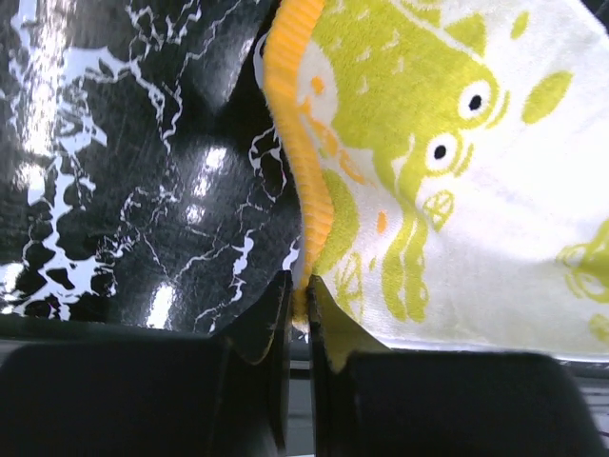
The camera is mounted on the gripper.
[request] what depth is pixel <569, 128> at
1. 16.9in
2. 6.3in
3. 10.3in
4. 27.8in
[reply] 3.
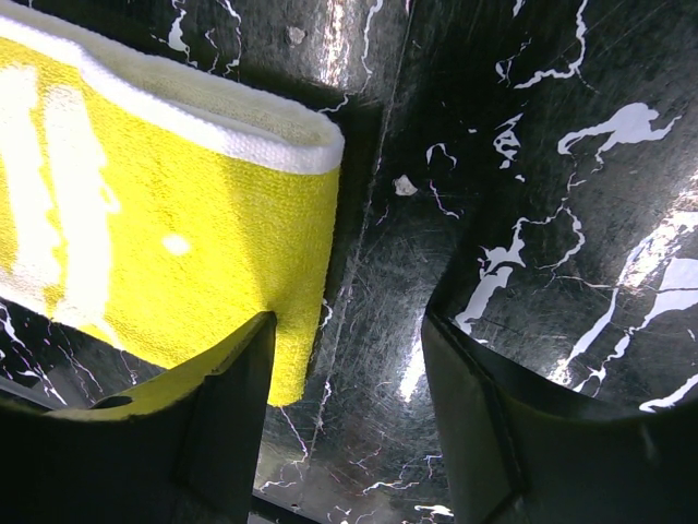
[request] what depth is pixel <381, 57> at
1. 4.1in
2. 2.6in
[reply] 1.
